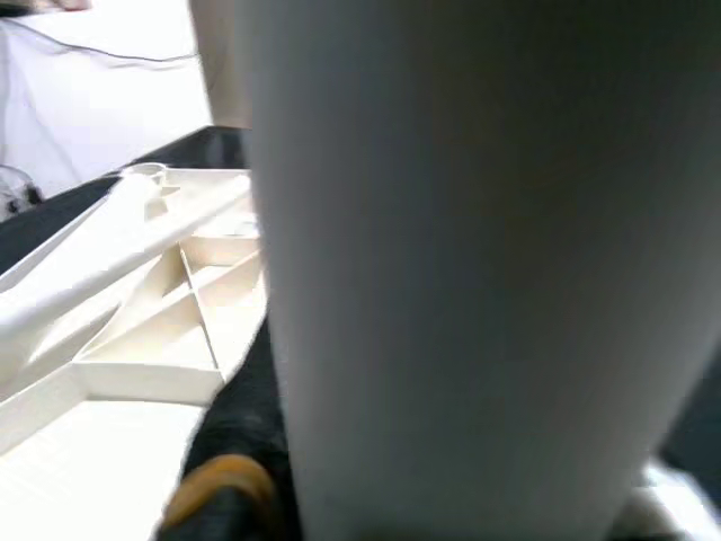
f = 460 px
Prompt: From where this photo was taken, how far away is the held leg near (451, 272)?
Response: ~5.4 centimeters

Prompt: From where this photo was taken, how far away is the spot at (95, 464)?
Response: ~25.7 centimeters

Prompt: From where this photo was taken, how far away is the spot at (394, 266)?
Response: ~5.5 centimeters

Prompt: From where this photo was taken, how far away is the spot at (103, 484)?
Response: ~24.9 centimeters

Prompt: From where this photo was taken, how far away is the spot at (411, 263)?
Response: ~5.4 centimeters

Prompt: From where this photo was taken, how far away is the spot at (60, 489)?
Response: ~24.6 centimeters

